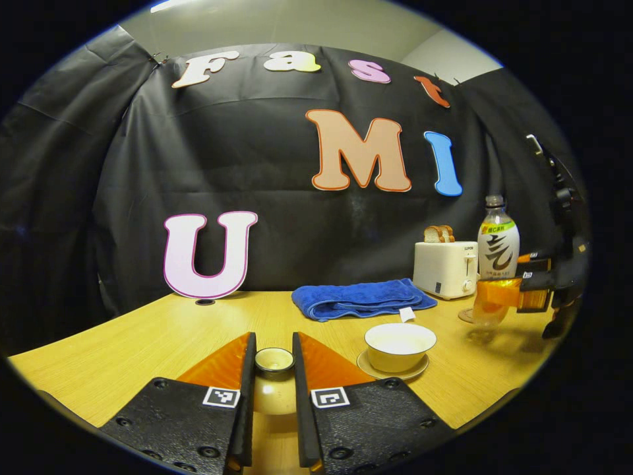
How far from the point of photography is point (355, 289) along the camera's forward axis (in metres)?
0.572

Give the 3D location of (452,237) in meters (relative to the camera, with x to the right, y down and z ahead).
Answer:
(0.451, -0.004, 0.593)

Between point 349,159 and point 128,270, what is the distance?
33.44 inches

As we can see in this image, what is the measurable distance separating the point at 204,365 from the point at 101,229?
727mm

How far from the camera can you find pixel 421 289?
0.652m

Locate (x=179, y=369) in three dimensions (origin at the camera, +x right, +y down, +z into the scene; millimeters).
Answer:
(-160, 192, 173)

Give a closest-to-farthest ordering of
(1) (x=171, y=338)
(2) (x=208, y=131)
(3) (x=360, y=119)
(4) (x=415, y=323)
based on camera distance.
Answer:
(1) (x=171, y=338) → (4) (x=415, y=323) → (2) (x=208, y=131) → (3) (x=360, y=119)

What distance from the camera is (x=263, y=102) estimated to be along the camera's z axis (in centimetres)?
60.5

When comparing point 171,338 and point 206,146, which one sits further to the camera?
point 206,146

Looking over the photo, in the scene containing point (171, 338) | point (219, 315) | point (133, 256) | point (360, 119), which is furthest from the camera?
point (360, 119)

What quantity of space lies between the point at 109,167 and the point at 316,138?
0.747 m

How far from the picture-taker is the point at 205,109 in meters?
0.582

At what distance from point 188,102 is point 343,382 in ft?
3.261

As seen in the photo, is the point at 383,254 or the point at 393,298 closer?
the point at 393,298

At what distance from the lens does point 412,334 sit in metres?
0.235

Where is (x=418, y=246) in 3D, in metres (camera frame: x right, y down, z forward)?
(0.367, 0.033, 0.694)

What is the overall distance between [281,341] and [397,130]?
857mm

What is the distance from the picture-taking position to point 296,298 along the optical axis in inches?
21.08

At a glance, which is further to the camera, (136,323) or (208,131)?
(208,131)

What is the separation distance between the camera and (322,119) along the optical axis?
2.013ft

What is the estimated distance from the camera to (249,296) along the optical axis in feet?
2.016

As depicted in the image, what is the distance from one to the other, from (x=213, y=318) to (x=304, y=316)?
21.0 cm

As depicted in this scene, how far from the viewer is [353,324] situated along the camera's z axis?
0.408 metres
